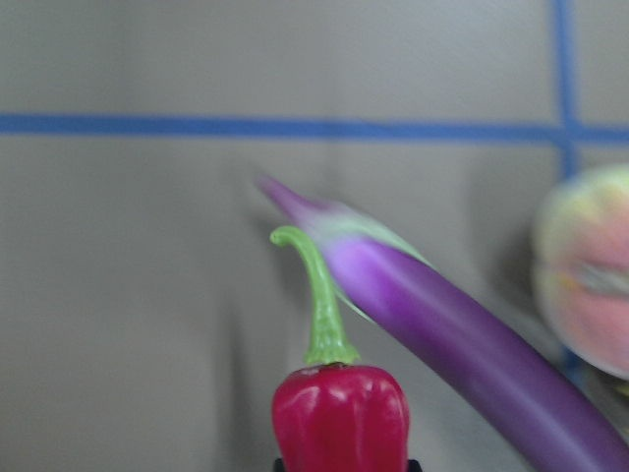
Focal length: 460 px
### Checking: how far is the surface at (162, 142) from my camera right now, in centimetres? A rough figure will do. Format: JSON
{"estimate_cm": 21}

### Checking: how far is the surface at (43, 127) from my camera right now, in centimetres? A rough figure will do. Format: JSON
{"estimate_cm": 21}

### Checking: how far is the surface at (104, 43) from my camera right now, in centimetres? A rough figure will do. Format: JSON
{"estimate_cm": 21}

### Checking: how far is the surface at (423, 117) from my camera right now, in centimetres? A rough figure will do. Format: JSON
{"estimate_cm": 22}

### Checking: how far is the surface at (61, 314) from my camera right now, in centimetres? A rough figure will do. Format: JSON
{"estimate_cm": 21}

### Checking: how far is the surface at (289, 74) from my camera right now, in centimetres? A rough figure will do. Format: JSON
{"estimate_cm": 22}

